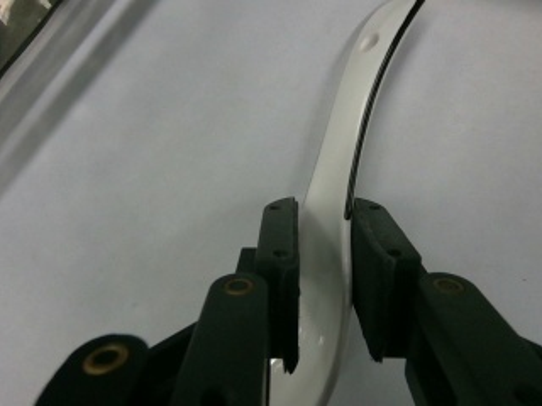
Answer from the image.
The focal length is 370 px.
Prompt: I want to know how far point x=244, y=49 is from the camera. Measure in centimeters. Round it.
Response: 12 centimeters.

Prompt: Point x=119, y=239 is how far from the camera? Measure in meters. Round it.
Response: 0.12 meters.

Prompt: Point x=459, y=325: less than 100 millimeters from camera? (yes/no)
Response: Yes.

